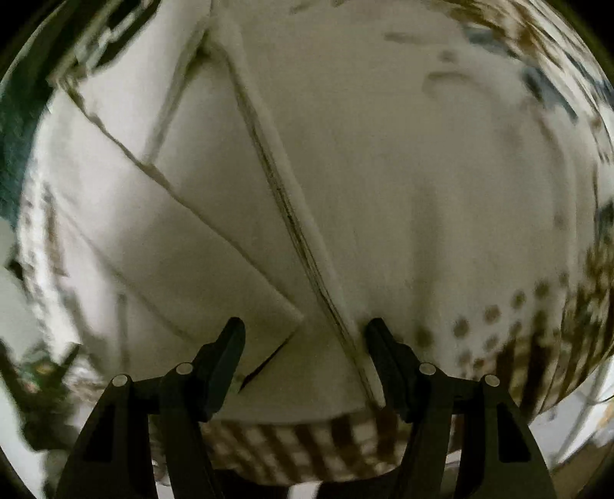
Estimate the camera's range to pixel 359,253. about 4.2 inches
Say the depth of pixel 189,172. about 4.5 inches
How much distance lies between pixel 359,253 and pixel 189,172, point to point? about 4.0 inches
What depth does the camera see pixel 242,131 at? about 4.2 inches
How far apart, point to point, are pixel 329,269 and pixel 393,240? about 1.3 inches
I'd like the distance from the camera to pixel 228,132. about 4.3 inches
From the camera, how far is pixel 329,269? about 4.4 inches
